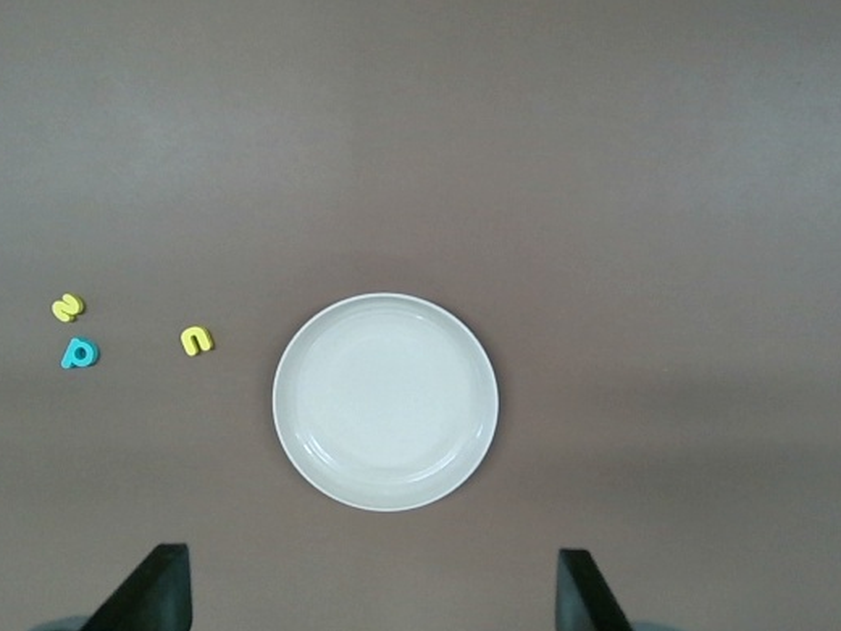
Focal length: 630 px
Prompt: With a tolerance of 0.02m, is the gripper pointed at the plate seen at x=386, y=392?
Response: No

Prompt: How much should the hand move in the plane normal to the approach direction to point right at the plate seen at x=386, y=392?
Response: Left: 0.016m and down: 0.039m

